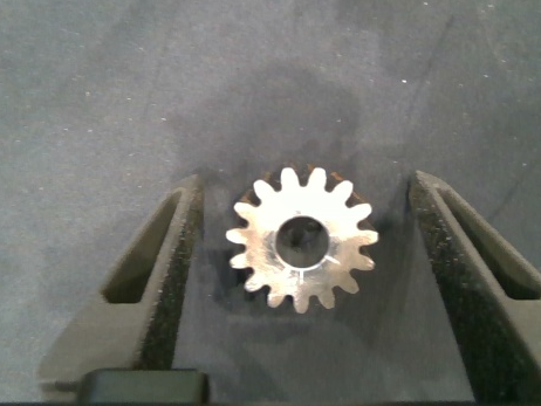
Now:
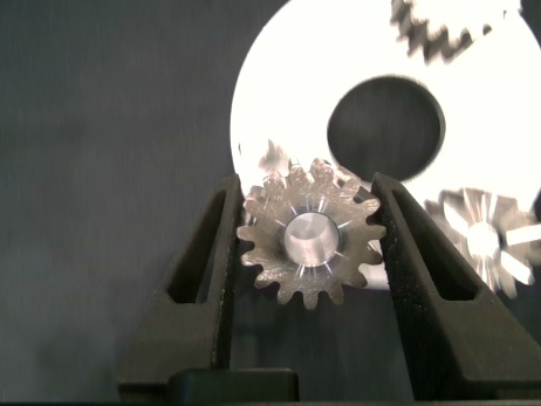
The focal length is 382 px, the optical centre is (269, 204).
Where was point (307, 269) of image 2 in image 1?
moved
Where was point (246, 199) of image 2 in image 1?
moved
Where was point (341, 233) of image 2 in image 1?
moved
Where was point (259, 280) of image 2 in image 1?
on the gripper
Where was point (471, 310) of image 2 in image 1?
on the gripper
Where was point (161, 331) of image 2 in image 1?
on the gripper
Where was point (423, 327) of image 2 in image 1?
on the gripper
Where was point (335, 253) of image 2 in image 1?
moved
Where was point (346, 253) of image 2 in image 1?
moved
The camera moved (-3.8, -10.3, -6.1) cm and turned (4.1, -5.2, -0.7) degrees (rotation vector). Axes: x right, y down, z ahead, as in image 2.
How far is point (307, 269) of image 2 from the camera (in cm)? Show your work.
Match in image 1: it moved, so can't triangulate
Depth: about 10.4 cm
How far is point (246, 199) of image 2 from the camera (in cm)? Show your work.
Match in image 1: it moved, so can't triangulate
Depth: about 10.3 cm
